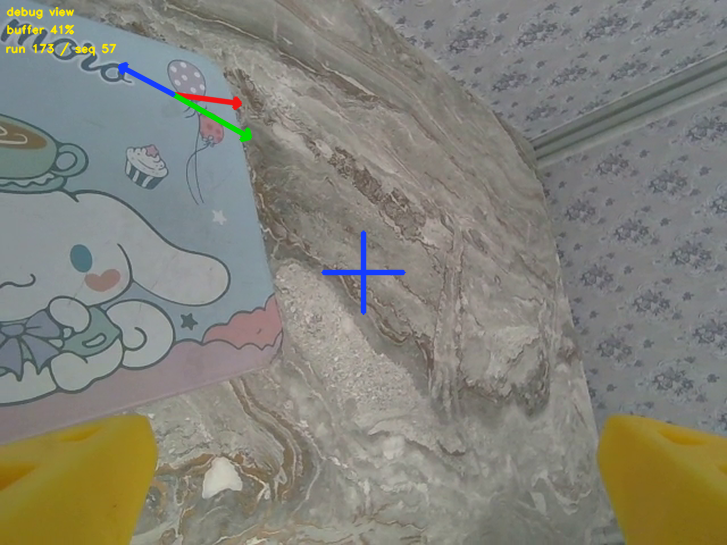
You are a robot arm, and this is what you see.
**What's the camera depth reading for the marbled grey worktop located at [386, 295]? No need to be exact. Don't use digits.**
thirty-five centimetres

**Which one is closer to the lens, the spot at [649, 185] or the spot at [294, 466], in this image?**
the spot at [294, 466]

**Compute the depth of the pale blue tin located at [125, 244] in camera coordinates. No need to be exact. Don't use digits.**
fourteen centimetres

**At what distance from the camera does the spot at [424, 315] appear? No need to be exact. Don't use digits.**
thirty-eight centimetres

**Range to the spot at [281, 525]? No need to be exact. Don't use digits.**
twenty-four centimetres

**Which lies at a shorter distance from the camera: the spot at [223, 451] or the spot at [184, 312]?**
the spot at [184, 312]

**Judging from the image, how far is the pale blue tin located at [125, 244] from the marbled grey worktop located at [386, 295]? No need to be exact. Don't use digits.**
twenty-three centimetres

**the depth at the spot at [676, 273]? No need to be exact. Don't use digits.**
sixty-five centimetres

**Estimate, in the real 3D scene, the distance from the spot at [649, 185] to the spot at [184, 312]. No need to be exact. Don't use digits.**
seventy-five centimetres

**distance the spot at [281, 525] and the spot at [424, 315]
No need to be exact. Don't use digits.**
twenty centimetres

